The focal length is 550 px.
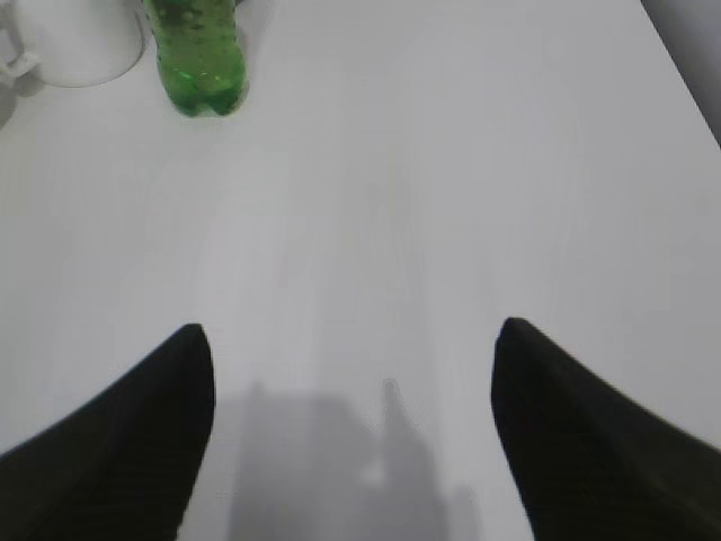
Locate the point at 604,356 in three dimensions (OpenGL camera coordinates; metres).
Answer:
(0.121, -0.053, -0.278)

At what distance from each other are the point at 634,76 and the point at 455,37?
135 millimetres

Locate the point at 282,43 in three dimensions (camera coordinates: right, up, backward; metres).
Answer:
(-0.060, 0.154, -0.414)

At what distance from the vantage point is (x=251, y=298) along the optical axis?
0.285 meters

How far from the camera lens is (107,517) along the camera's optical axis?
0.239ft

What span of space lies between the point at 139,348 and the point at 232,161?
128 millimetres

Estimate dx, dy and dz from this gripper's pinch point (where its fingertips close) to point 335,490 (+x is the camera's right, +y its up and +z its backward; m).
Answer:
(-0.011, -0.077, -0.115)

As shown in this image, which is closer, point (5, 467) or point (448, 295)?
point (5, 467)

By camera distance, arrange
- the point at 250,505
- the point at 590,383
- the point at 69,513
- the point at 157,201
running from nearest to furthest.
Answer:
the point at 69,513
the point at 590,383
the point at 250,505
the point at 157,201

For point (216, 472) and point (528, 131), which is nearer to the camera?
point (216, 472)

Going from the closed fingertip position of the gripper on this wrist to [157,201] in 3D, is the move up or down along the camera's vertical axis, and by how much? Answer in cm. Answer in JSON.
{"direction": "up", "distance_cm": 5.3}

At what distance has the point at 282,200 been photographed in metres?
0.323

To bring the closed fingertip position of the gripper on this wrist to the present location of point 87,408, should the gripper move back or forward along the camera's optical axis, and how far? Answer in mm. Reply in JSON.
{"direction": "back", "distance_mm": 36}

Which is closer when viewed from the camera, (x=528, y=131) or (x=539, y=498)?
(x=539, y=498)

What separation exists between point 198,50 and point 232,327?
15.4 cm

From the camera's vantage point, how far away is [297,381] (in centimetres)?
26.1

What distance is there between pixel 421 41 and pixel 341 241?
20.3 centimetres

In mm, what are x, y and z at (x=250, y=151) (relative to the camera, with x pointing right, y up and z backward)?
(-70, 61, -345)

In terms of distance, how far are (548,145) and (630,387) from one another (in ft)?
0.538

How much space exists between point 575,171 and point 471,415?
17.8 centimetres

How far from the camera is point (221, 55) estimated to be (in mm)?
318

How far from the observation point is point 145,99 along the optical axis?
36.7cm

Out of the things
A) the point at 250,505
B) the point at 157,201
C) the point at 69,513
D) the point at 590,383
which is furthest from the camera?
the point at 157,201

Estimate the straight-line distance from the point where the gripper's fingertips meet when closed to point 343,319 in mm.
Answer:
160

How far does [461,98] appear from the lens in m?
0.387

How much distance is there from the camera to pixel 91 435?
78 millimetres

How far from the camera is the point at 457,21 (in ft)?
1.453
